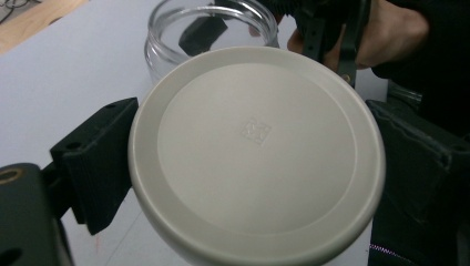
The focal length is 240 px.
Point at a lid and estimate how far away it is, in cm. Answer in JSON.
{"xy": [257, 152], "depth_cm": 7.3}
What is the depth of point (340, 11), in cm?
16.2
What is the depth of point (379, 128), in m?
0.079
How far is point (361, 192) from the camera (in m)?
0.066
